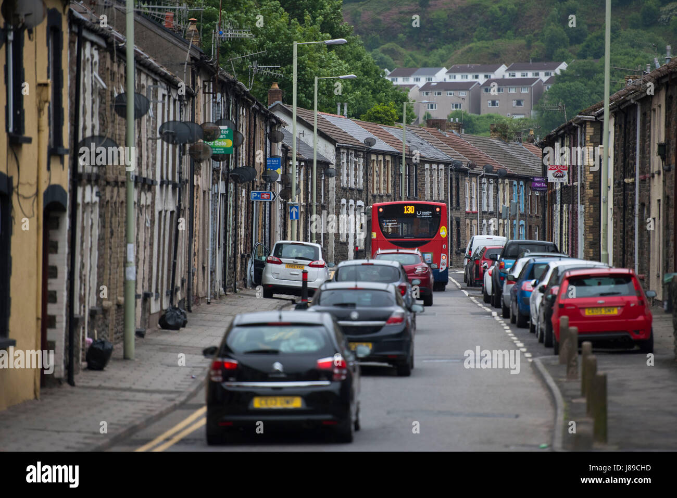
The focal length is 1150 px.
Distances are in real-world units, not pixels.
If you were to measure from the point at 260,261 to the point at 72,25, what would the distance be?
2306 cm

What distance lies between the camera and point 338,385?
1145 cm

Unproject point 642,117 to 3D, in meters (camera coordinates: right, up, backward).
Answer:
(9.81, 4.22, -36.97)

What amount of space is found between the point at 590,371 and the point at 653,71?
79.4 feet

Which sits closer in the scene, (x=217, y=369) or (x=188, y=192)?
(x=217, y=369)

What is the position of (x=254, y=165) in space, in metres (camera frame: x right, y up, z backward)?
(-3.38, 3.36, -46.09)

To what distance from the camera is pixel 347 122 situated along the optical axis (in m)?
77.4

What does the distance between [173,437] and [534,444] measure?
381 centimetres

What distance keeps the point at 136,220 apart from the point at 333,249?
44.2m

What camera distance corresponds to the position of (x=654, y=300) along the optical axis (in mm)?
33562

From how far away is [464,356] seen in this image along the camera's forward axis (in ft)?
68.2

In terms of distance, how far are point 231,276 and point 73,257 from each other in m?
22.6

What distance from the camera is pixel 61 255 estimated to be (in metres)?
16.8

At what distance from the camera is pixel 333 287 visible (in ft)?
59.1

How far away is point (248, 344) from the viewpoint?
38.4 ft

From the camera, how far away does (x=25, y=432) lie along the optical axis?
12.2 metres

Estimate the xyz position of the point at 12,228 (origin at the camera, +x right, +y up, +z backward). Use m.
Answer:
(-4.15, 0.26, -14.60)

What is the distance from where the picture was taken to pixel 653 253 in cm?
3384

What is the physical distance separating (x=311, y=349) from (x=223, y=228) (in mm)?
26091

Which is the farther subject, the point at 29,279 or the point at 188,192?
the point at 188,192

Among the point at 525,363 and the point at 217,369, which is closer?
the point at 217,369

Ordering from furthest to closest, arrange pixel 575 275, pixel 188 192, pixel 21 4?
pixel 188 192 > pixel 575 275 > pixel 21 4

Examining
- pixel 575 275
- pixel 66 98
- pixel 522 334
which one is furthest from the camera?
pixel 522 334
